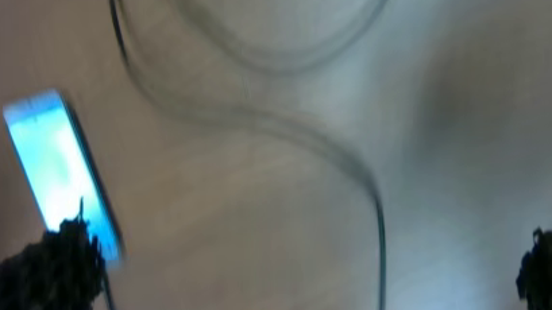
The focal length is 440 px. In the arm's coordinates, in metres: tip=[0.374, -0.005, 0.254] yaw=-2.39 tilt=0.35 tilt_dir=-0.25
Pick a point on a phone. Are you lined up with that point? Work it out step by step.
Phone: pixel (49, 142)
Spot straight below the gripper: (387, 92)
Gap right in the picture ≈ -0.318 m
Gap up in the picture ≈ -0.059 m
Picture right, in the arm's axes = (cos(yaw), sin(yaw)) = (cos(-2.39), sin(-2.39)) = (-0.731, -0.683)
Picture up, in the arm's axes = (-sin(yaw), cos(yaw)) = (0.683, -0.731)
Move = gap right * picture right + gap up * picture up = -0.318 * (-0.731, -0.683) + (-0.059) * (0.683, -0.731) = (0.192, 0.260) m
New position = tip + move = (0.374, -0.005) + (0.192, 0.260) = (0.566, 0.255) m
Distance to move = sqrt(0.192^2 + 0.260^2) = 0.323 m
Lined up (within 0.02 m)? 0.323 >= 0.02, so no
